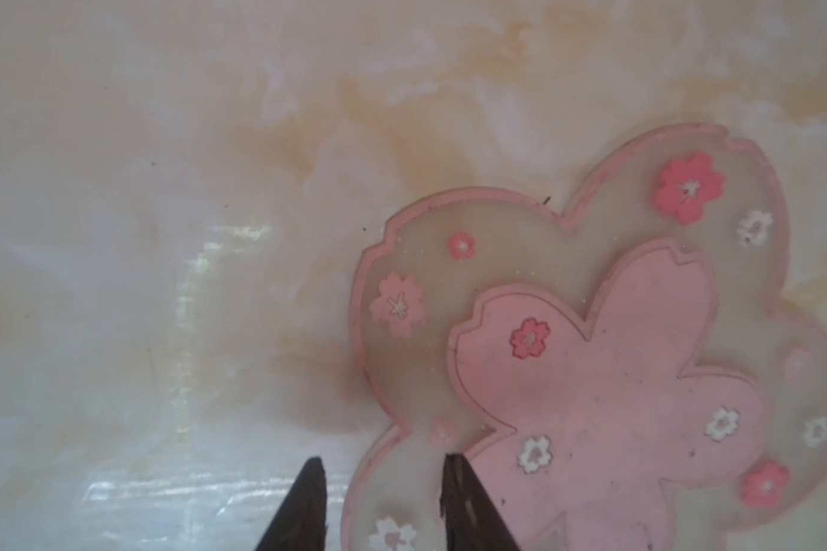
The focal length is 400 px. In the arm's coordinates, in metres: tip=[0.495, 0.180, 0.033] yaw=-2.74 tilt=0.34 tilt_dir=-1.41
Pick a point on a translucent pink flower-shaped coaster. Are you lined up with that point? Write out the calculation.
Translucent pink flower-shaped coaster: at (586, 347)
Spot straight below the gripper: (375, 440)
Gap right in the image ~ 0.059 m
Gap up in the image ~ 0.023 m
Image right, in the arm's axes = (cos(yaw), sin(yaw)) = (cos(-2.74), sin(-2.74)) = (-0.920, -0.391)
Image up, in the arm's axes = (-sin(yaw), cos(yaw)) = (0.391, -0.920)
Move = gap right * image right + gap up * image up = 0.059 * (-0.920, -0.391) + 0.023 * (0.391, -0.920) = (-0.045, -0.044) m
New position = tip + move = (0.495, 0.180) + (-0.045, -0.044) = (0.450, 0.136) m
Length of the move = sqrt((-0.045)**2 + (-0.044)**2) = 0.063 m
Lined up (within 0.02 m)? 0.063 >= 0.02, so no
